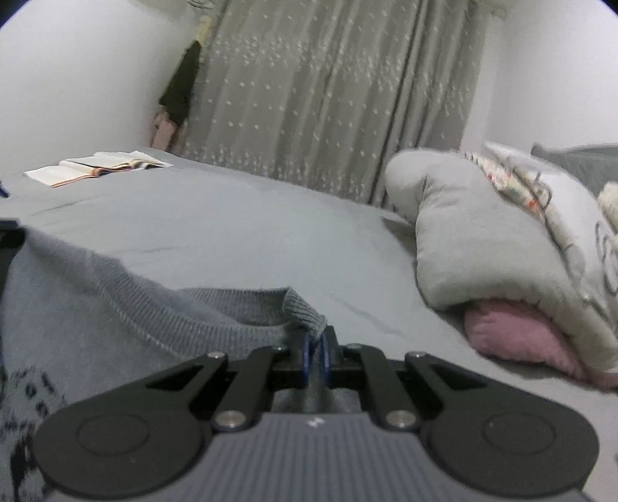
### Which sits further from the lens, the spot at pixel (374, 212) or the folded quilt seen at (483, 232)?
The spot at pixel (374, 212)

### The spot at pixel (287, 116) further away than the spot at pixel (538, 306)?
Yep

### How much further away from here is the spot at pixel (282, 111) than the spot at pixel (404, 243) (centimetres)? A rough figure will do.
Roughly 119 cm

